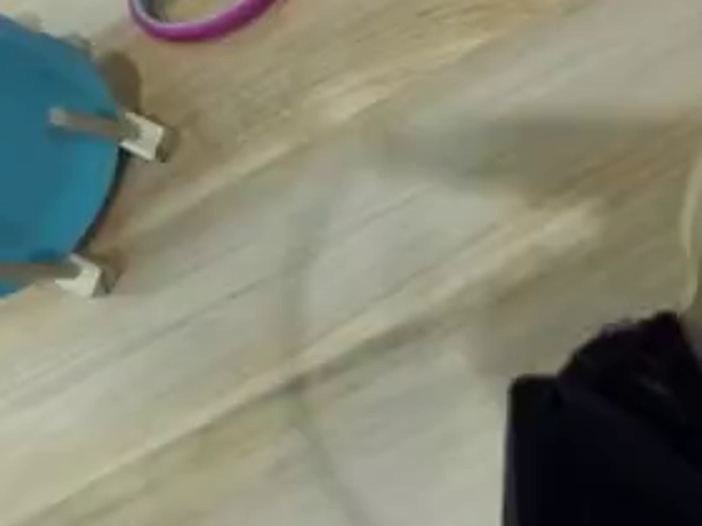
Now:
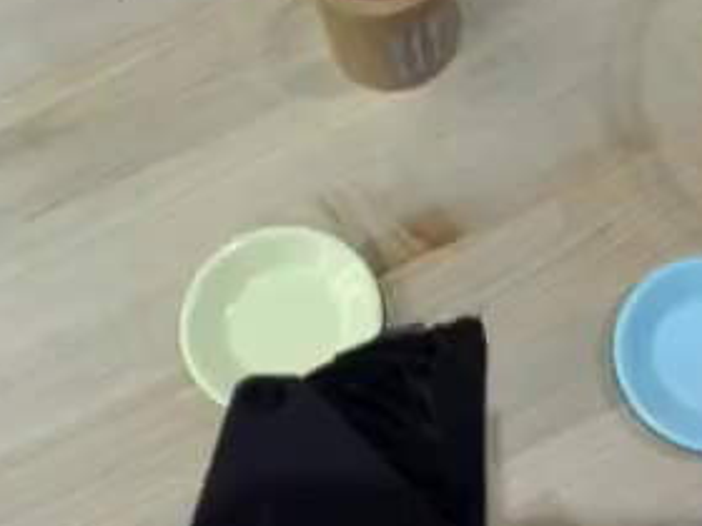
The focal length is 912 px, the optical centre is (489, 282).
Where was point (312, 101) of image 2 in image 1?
out of view
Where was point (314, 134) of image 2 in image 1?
out of view
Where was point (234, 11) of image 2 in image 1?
[693, 140]
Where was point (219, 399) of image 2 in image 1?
out of view
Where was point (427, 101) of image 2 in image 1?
out of view
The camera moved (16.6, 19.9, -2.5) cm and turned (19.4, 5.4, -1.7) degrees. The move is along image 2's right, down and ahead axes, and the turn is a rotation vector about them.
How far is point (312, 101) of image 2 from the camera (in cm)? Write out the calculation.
In image 1: out of view, so can't triangulate
Depth ≈ 40.2 cm
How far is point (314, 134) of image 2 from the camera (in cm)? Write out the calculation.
In image 1: out of view, so can't triangulate
Depth ≈ 39.8 cm
